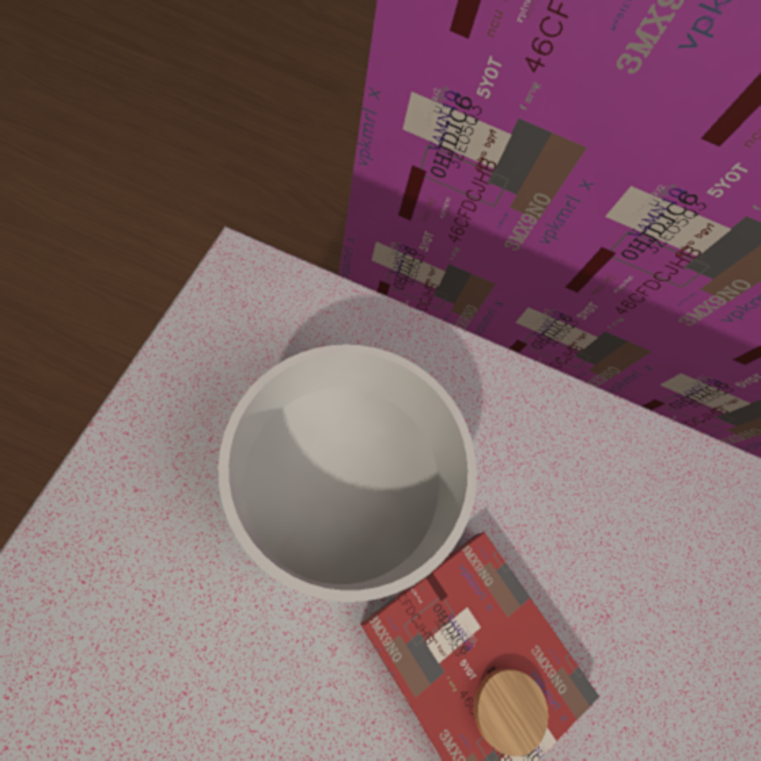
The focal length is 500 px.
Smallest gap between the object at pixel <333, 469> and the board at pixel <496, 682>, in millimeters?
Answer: 7
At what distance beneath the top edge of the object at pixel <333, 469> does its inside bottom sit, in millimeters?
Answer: 47
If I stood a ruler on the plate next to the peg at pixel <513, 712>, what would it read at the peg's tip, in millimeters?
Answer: 6
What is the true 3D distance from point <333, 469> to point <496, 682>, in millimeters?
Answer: 137
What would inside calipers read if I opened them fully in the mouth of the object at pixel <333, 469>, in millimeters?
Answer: 118
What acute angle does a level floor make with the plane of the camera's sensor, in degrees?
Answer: 24
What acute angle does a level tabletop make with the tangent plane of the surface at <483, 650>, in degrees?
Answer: 0
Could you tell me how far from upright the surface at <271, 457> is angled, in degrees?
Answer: 90
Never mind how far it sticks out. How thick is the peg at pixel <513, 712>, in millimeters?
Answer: 36
